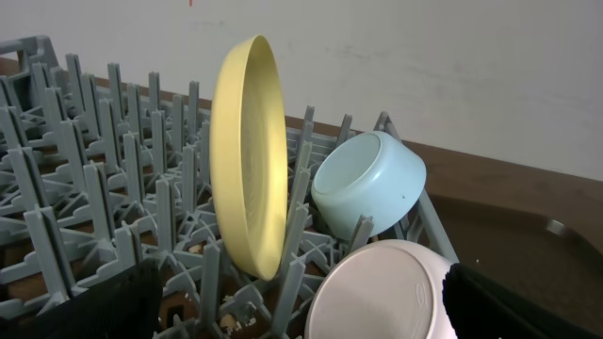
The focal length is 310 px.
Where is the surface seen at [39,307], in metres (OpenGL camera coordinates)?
(-0.188, -0.098, -0.215)

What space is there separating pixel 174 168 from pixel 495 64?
0.57m

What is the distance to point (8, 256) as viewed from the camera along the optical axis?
247 millimetres

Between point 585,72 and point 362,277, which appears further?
point 585,72

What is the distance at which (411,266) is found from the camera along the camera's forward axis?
0.544ft

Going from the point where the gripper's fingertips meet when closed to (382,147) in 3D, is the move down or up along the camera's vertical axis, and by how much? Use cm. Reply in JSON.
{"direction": "up", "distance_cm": 5.4}

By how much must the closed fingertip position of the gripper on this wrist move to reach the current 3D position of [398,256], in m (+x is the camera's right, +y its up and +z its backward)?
(0.055, -0.016, -0.081)

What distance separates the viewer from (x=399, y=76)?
570mm

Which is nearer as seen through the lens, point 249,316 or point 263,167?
point 249,316

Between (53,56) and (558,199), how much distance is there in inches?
33.33

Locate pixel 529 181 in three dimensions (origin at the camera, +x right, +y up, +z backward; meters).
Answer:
(0.444, -0.022, -0.596)

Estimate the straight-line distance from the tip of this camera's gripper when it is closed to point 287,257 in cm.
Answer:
17.1

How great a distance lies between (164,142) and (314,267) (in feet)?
0.69

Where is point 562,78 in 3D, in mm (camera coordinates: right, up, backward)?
(484, 171, -566)

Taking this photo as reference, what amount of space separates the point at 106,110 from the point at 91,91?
0.376 ft

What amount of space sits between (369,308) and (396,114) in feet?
1.65

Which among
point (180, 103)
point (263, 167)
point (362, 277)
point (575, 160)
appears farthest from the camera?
point (575, 160)

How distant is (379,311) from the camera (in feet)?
0.53

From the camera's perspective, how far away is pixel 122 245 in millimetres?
189

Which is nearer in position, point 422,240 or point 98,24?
point 422,240

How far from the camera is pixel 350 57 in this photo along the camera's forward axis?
55.4 centimetres

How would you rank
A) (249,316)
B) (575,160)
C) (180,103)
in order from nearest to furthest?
(249,316) → (180,103) → (575,160)

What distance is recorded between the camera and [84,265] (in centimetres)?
24.1

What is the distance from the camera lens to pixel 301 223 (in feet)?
0.78

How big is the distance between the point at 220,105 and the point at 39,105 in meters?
0.39

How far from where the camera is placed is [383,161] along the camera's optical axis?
0.26 metres

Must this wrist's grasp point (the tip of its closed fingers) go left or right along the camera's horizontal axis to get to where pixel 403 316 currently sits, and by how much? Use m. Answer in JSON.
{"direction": "right", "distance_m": 0.050}
